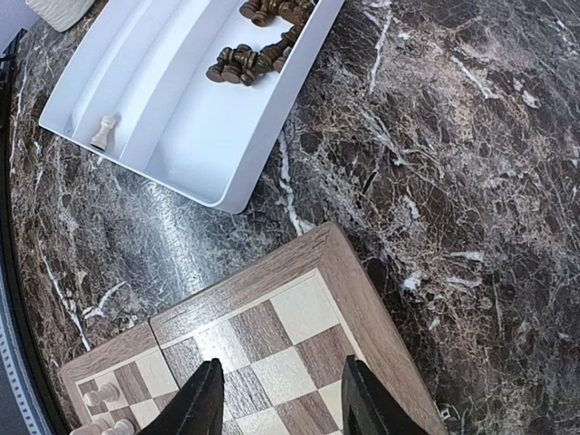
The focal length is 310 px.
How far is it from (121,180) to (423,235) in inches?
9.73

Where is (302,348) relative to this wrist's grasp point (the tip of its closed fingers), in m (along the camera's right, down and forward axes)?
(0.011, 0.022, 0.073)

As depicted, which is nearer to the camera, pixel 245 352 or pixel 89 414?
pixel 245 352

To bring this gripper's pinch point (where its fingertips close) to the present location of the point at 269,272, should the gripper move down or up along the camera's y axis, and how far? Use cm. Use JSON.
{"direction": "up", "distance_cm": 2.1}

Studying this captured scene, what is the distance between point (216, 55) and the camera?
0.791ft

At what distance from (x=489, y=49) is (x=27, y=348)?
568 mm

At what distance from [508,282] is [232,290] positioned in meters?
0.177

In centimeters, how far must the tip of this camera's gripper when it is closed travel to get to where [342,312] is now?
7.8

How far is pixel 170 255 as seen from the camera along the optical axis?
0.745 feet

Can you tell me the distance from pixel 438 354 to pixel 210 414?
15.0 centimetres

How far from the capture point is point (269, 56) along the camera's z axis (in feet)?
0.695

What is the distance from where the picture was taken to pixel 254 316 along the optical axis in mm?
177

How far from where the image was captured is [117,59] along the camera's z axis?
0.253 meters

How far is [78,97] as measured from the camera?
286 mm

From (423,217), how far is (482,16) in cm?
18.7

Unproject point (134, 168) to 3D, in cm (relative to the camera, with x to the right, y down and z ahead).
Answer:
(-11.9, -4.0, 23.0)

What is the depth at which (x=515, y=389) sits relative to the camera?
14.6 cm

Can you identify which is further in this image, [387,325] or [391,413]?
[387,325]

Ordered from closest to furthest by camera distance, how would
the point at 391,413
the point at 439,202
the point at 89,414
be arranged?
the point at 391,413
the point at 439,202
the point at 89,414

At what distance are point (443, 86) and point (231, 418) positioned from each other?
26.9 centimetres

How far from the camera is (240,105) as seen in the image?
0.739ft

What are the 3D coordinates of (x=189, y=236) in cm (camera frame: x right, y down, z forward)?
(-6.8, 1.4, 22.5)

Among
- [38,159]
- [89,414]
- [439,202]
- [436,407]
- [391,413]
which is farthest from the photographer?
[38,159]

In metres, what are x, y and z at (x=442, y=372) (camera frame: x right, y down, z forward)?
(0.103, 0.098, 0.164)

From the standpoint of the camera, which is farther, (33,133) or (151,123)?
(33,133)

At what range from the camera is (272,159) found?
8.50 inches

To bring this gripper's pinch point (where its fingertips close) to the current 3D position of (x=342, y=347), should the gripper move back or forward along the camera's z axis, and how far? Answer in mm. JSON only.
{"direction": "forward", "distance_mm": 67}
